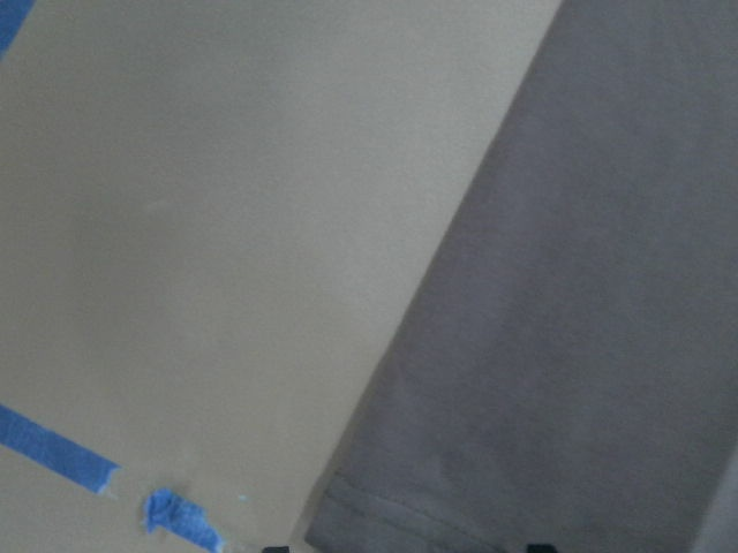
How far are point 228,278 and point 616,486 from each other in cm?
13.4

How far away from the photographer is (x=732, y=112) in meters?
0.168

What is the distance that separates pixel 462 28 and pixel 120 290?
133 millimetres

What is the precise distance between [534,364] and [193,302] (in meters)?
0.106

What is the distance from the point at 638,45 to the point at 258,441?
170 mm

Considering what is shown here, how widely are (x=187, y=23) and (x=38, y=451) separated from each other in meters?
0.138

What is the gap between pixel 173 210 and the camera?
164mm

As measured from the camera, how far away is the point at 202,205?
164 mm

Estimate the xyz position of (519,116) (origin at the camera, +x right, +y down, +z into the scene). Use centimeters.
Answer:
(4.7, -5.1, 16.7)

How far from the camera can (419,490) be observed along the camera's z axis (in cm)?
16.2

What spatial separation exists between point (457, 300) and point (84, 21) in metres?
0.144

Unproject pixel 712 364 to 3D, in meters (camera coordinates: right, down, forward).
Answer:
(0.106, 0.026, 0.165)

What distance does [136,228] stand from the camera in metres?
0.163

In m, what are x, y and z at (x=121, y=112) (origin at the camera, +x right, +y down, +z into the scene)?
(-0.076, -0.051, 0.164)

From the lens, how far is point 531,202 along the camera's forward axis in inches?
6.52

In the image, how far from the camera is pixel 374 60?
0.166m

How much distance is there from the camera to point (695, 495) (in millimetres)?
163

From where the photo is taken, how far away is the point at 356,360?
0.535 feet
